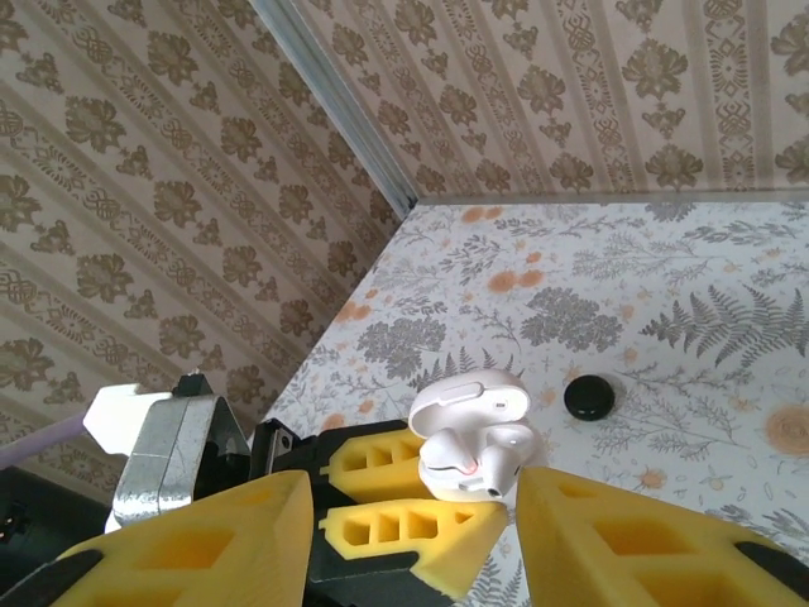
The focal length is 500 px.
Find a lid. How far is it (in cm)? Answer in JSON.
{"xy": [475, 398], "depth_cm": 17.5}
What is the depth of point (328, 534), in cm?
17.3
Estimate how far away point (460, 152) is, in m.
0.823
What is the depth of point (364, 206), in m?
0.944
